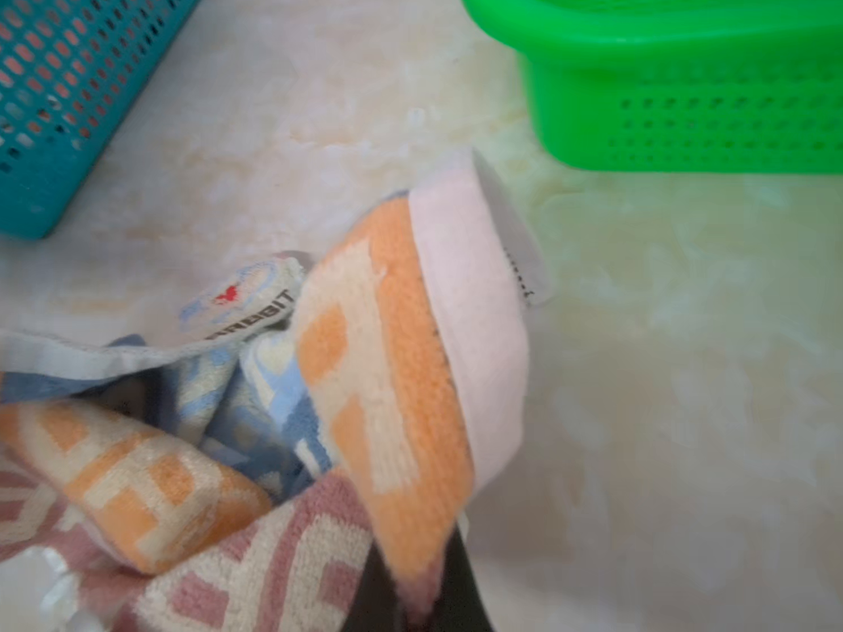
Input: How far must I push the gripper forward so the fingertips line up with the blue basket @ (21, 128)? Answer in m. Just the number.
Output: 0.208
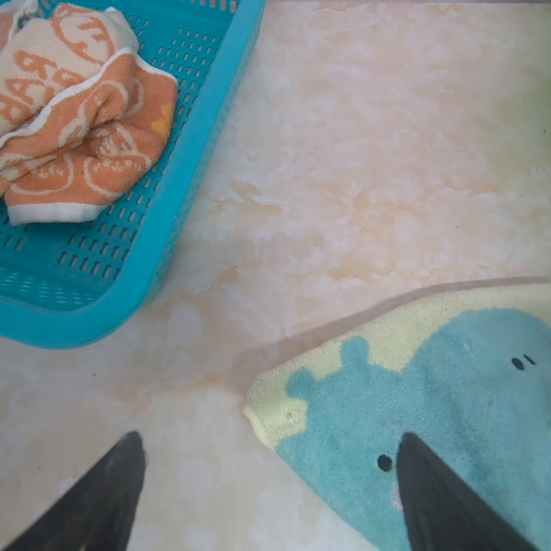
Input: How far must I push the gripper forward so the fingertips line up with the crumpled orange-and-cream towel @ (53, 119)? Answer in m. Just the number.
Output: 0.188
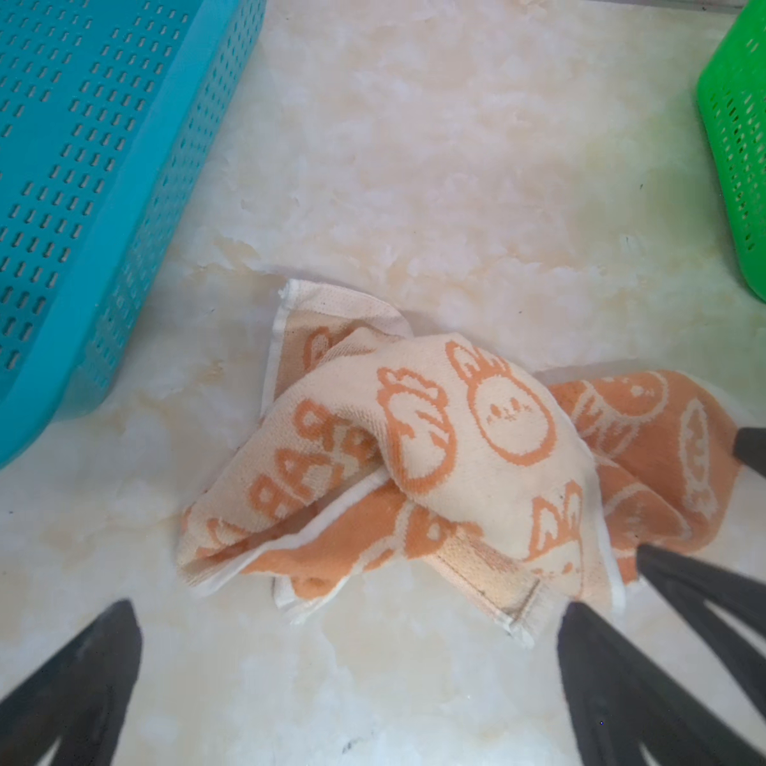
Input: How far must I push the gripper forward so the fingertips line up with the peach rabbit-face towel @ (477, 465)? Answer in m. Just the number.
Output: 0.082
